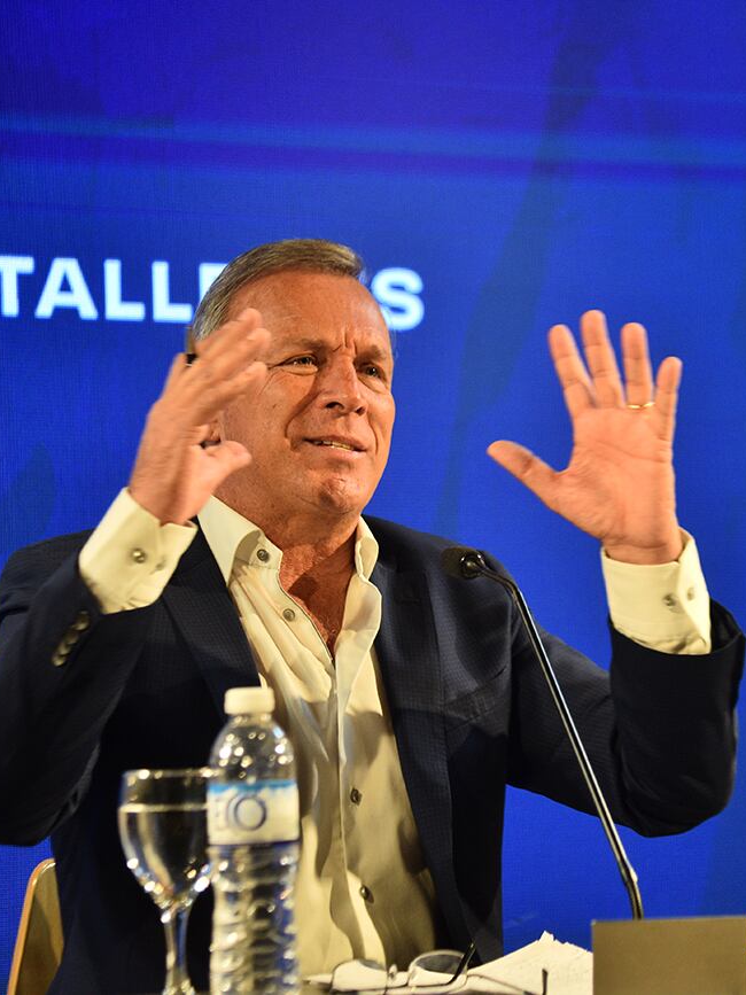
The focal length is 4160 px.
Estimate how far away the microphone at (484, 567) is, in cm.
309.8
